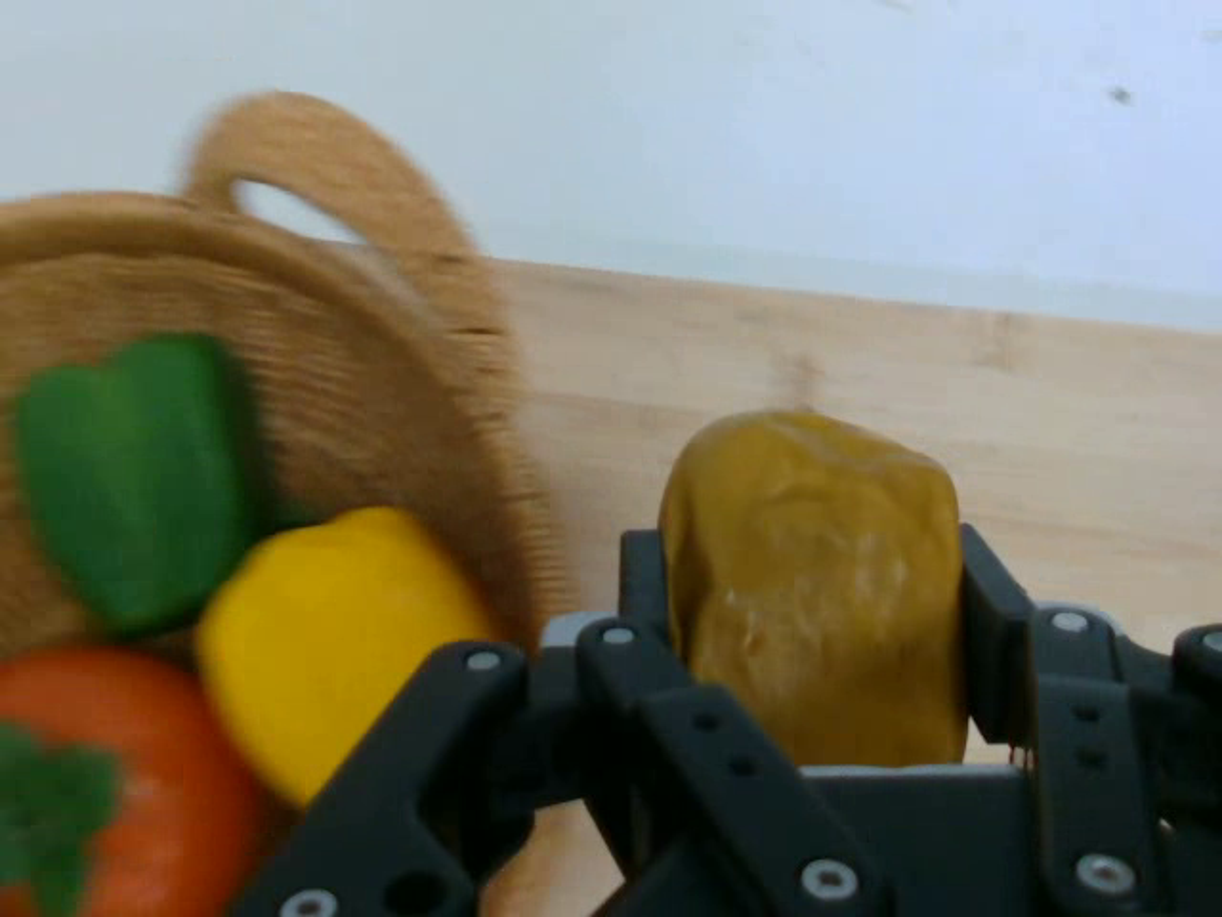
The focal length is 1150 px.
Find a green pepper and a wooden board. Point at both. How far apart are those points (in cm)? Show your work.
Green pepper: pixel (136, 478), depth ~ 32.0 cm
Wooden board: pixel (1070, 438), depth ~ 37.7 cm
Gap across the image ~ 27.9 cm
Depth gap = 37.7 - 32.0 = 5.7 cm
Straight-line distance = sqrt(gap across the image**2 + depth gap**2) = sqrt(27.9**2 + 5.7**2) = 28.5 cm
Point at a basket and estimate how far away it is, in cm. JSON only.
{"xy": [361, 182], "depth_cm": 27.3}
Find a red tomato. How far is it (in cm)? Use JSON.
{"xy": [98, 784], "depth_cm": 29.5}
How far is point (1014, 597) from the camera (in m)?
0.164
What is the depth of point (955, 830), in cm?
10.9
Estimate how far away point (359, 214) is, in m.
0.274
